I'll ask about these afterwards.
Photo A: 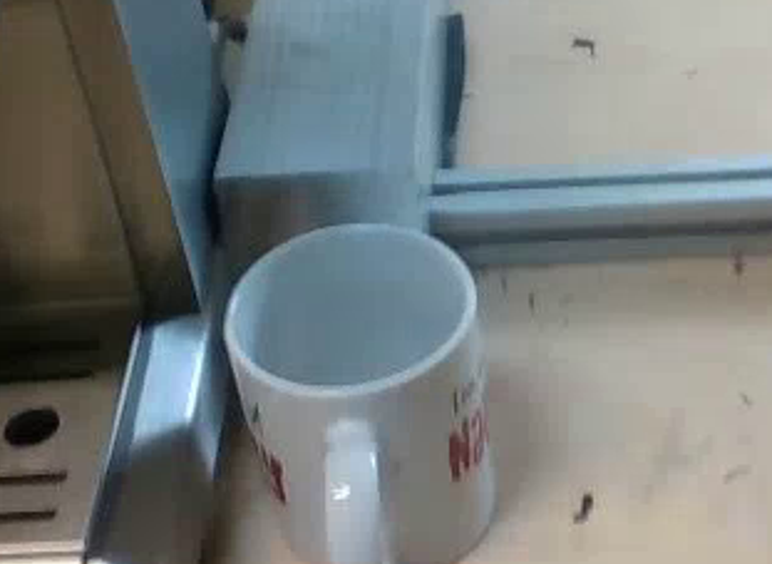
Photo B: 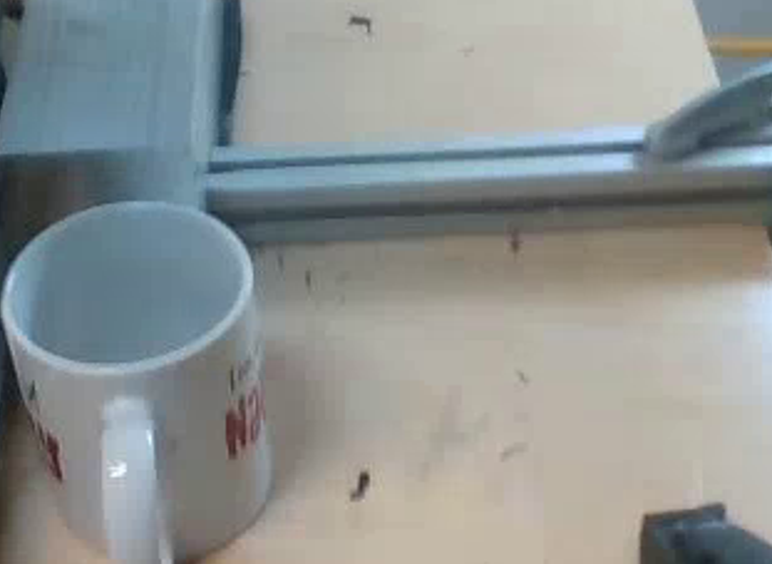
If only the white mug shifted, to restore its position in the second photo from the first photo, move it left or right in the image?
left
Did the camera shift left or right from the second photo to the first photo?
left
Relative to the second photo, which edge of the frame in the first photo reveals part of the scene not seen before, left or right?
left
